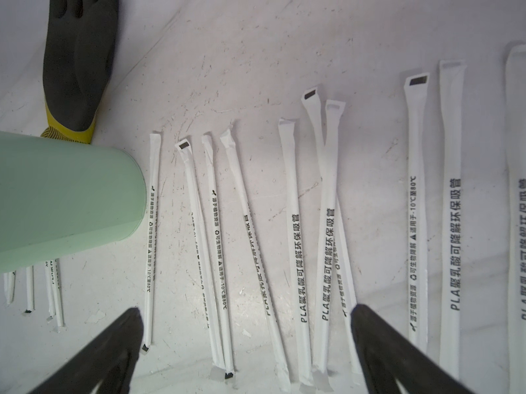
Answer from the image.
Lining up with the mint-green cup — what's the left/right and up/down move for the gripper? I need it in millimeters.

148 mm left, then 16 mm up

